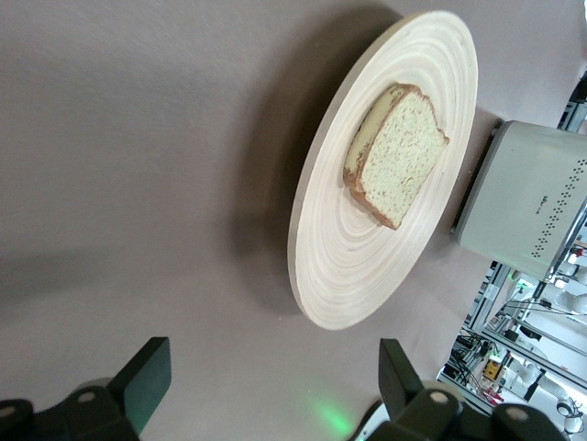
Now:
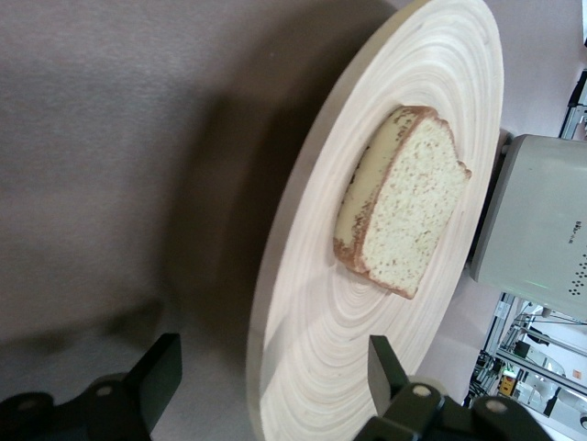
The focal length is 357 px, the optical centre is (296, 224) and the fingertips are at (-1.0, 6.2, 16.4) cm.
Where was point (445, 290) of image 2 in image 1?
[424, 233]
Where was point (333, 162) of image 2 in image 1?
[348, 113]
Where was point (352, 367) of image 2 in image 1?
[350, 270]
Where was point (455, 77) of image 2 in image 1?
[439, 66]
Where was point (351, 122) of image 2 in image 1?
[361, 89]
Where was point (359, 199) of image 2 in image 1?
[362, 141]
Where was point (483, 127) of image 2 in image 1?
[462, 105]
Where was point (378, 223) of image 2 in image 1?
[373, 159]
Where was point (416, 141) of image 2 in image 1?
[404, 107]
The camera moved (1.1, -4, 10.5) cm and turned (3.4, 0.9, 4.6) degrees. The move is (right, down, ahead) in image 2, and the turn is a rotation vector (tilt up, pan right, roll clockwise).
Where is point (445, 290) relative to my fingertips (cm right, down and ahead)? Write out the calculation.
In image 1: (424, 233)
Lens distortion: small
Without the rotation = (424, 233) rotated by (-3.4, -0.9, -4.6) degrees = (419, 244)
Shift in y = 244 - 290 = -46 px
Pixels from centre = 244 - 224 = 20 px
Depth = (focal length * move down - pixels from centre * move ahead) / shift = (357 * (-4) - 20 * 10.5) / (-46) = (-1428 - 210) / (-46) = -1638 / (-46) = 35.6 cm
Right of the camera = (x - centre x) * depth / focal length = (445 - 296) * 35.6 / 357 = 14.9 cm
Down from the camera = (y - centre y) * depth / focal length = (290 - 224) * 35.6 / 357 = 6.6 cm
Offset = (right, down, depth) - fingertips = (14.9, 6.6, 35.6) - (-1.0, 6.2, 16.4) = (15.9, 0.4, 19.2) cm
Would closing now pinch that exact spot? no
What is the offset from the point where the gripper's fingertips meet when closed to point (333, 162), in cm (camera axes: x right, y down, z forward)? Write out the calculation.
In image 1: (348, 113)
Lens distortion: small
Without the rotation = (348, 113) rotated by (-3.4, -0.9, -4.6) degrees = (333, 133)
Shift in y = 133 - 162 = -29 px
Pixels from centre = 133 - 224 = -91 px
Depth = (focal length * move down - pixels from centre * move ahead) / shift = (357 * (-4) - (-91) * 10.5) / (-29) = (-1428 - (-955.5)) / (-29) = -472.5 / (-29) = 16.3 cm
Right of the camera = (x - centre x) * depth / focal length = (333 - 296) * 16.3 / 357 = 1.7 cm
Down from the camera = (y - centre y) * depth / focal length = (162 - 224) * 16.3 / 357 = -2.8 cm
Offset = (right, down, depth) - fingertips = (1.7, -2.8, 16.3) - (-1.0, 6.2, 16.4) = (2.7, -9.0, -0.1) cm
Would closing now pinch that exact spot? no
